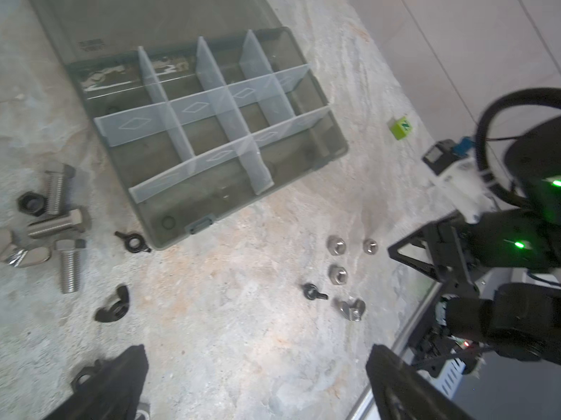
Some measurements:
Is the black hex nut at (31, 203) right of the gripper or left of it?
left
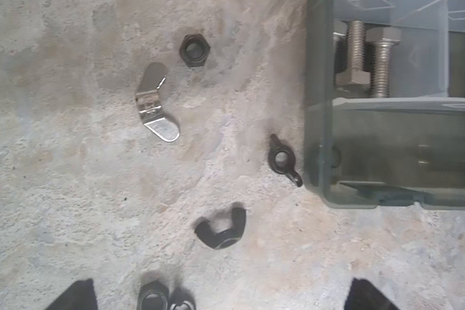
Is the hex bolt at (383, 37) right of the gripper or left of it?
right
